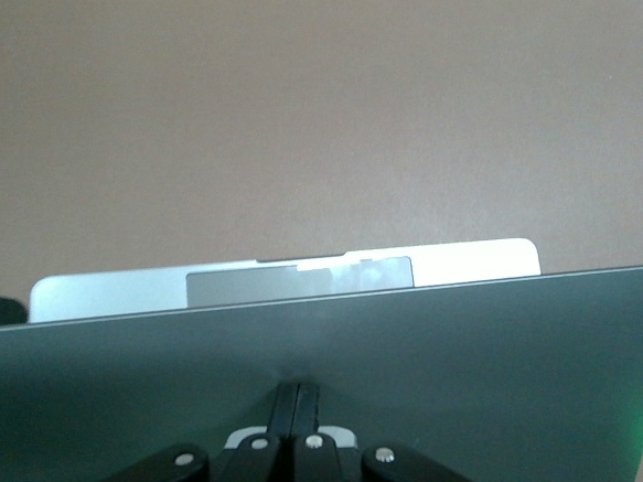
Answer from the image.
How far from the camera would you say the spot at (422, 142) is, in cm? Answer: 28.7cm.
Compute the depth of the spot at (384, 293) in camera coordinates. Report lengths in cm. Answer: 14.5cm.
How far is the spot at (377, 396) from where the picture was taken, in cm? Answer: 15.8cm.
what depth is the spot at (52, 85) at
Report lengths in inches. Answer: 10.6in.
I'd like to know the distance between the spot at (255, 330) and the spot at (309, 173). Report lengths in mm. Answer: 147mm.
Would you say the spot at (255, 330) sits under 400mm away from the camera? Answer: Yes.
